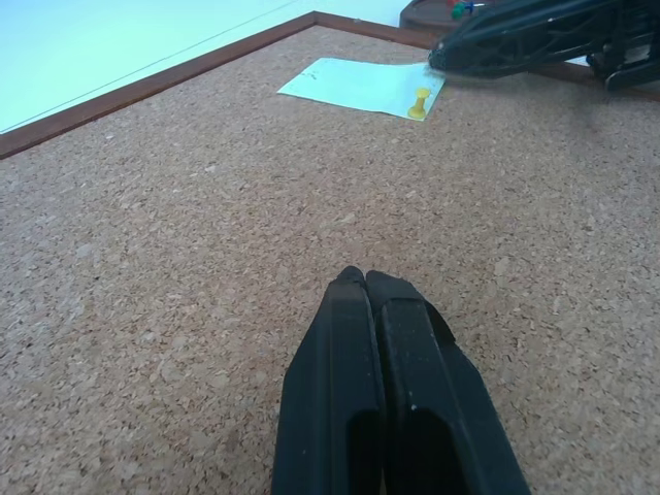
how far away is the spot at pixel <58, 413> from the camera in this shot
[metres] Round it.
0.09 metres
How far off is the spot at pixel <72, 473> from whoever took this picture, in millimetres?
82 millimetres
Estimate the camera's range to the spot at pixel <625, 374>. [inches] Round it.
4 inches
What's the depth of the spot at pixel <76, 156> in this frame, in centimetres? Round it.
17 centimetres
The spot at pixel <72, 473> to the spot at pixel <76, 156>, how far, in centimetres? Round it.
13 centimetres
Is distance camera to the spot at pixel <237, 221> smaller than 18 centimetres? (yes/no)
Yes
